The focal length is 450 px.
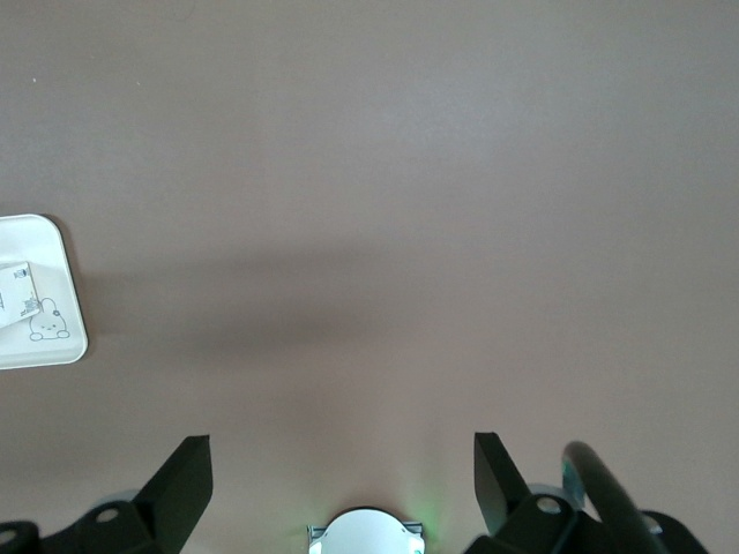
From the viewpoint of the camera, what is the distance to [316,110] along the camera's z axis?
0.576m

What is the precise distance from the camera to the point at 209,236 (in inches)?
24.28

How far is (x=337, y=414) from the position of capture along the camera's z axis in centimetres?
67.7

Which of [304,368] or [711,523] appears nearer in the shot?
[304,368]

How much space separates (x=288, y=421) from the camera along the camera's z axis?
68.1 cm

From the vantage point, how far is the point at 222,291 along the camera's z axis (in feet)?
2.084

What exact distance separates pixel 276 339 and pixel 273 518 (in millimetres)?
312

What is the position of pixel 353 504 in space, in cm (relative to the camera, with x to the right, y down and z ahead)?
(-2.9, 36.3, 71.4)

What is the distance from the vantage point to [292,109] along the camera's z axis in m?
0.576

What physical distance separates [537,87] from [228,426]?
0.650 meters

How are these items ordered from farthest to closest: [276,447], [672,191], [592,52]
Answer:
[276,447] → [672,191] → [592,52]

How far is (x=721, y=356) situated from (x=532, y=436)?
29.5 centimetres

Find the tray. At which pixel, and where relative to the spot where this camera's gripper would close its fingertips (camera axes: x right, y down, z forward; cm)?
(52,247), offset (-43.7, -10.4, 45.6)

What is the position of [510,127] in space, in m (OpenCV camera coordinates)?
(0.180, -0.196, 0.577)

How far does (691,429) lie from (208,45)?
87.6cm

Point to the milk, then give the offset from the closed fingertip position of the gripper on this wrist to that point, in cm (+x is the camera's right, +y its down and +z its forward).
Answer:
(14, 294), offset (-50.2, -3.7, 47.1)

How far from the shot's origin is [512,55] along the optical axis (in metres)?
0.557

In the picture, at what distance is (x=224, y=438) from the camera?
68.9cm

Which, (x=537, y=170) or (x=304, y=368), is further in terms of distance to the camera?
(x=304, y=368)
